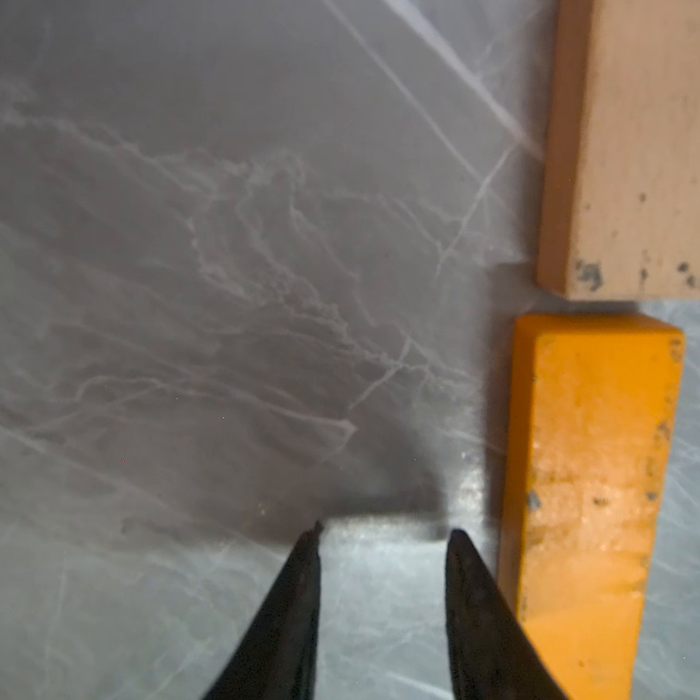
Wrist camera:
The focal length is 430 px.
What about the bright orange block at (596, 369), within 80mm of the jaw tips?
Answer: Yes
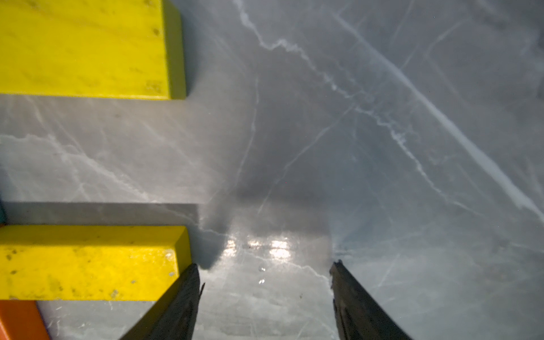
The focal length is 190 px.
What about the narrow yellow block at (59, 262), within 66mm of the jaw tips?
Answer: No
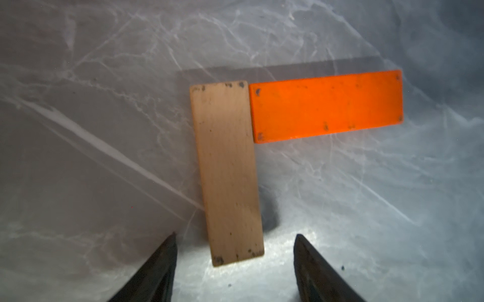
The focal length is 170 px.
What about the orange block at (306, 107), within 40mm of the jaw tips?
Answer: No
